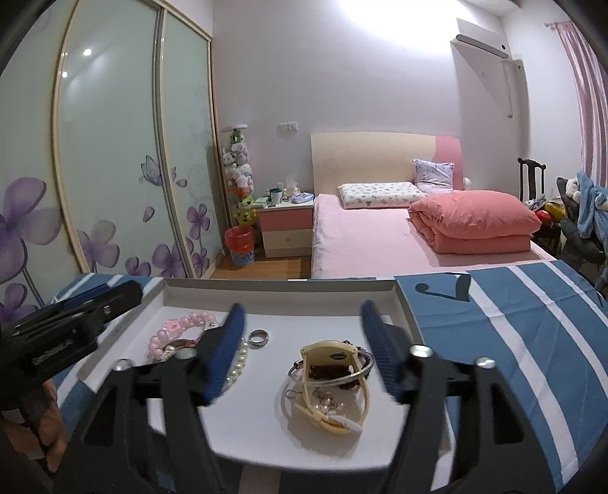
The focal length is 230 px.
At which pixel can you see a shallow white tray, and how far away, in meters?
(407, 304), 0.225 meters

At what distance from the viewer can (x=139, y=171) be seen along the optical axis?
3.437 feet

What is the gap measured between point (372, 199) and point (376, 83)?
1.161m

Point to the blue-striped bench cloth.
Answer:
[513, 342]

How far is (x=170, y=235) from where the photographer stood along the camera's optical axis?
1370 millimetres

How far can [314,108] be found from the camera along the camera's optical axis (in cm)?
183.7

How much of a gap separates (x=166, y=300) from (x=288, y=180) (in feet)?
6.386

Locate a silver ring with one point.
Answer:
[259,336]

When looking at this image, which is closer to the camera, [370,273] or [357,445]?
[357,445]

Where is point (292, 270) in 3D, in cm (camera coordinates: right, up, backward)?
(-8.4, -18.7, -182.4)

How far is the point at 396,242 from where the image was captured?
1142 mm

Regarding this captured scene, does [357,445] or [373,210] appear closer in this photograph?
[357,445]

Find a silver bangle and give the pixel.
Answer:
[365,365]

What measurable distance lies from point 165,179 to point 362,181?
62.60 inches

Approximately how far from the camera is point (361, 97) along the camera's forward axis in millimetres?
1757

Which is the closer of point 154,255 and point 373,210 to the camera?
point 154,255

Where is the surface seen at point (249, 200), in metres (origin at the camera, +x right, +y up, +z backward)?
(-0.479, 0.410, -2.018)

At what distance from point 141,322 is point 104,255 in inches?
35.84

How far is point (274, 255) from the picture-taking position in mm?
2055

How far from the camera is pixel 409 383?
0.063 m

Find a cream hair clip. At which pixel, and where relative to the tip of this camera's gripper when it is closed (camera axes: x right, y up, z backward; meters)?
(331, 357), offset (0.022, -0.056, -0.050)

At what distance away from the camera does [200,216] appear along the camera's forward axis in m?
1.751
